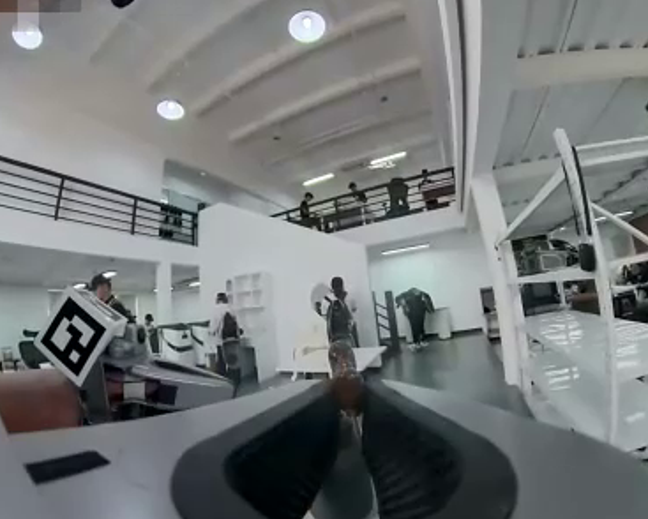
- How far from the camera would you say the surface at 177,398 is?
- 22.5 cm from the camera.
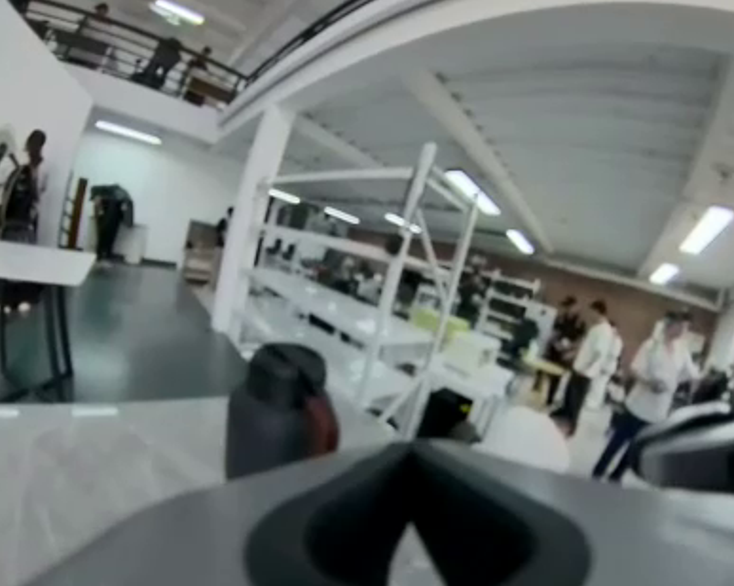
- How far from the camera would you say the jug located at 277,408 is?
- 29.6 cm from the camera.
